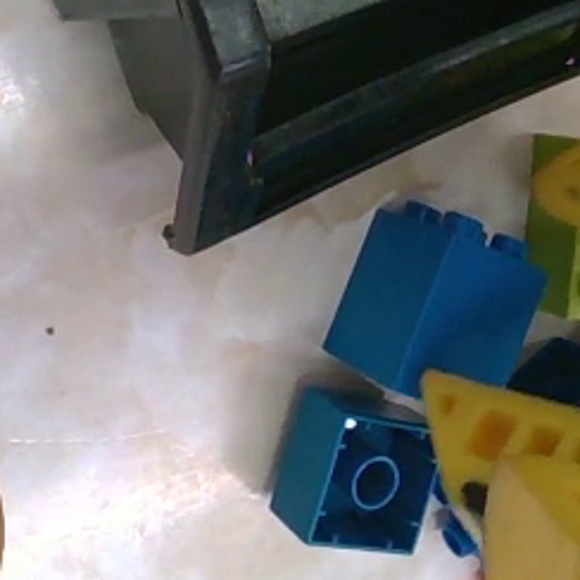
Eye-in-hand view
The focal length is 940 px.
**Compared with 3 inches, is the blue brick located at 445,293 wider?**
nope

**Would moving the blue brick located at 445,293 left or right bring it to the horizontal centre of the image?**
left

